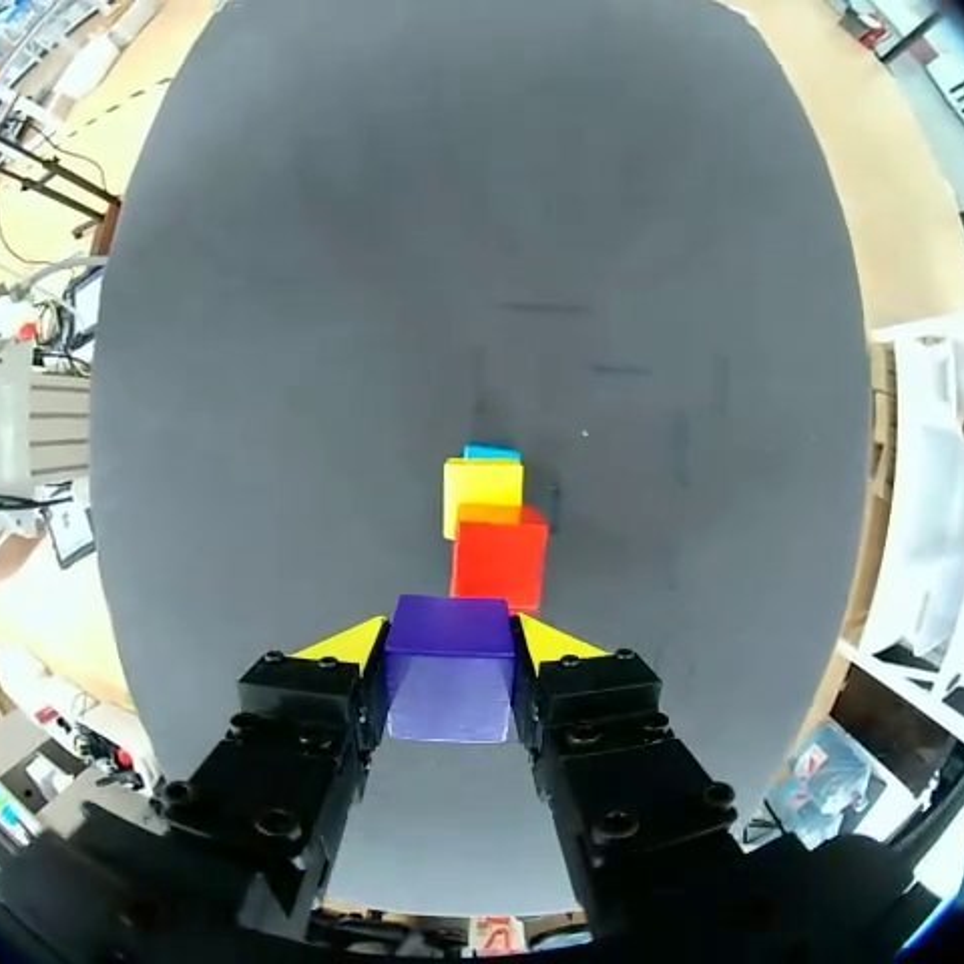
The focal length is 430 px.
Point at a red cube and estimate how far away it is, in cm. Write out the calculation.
Position in the image: (499, 551)
Opposite edges: (455, 552), (545, 561)
Apparent size = √((545 − 455)² + (561 − 552)²) = 90 px
Actual size ≈ 2.9 cm
Depth = focal length × actual size / apparent size = 430 × 2.9 / 90 = 13.9 cm
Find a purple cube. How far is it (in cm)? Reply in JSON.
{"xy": [448, 647], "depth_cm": 9.2}
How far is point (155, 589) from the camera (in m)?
0.269
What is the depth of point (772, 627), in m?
0.254
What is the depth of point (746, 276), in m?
0.232
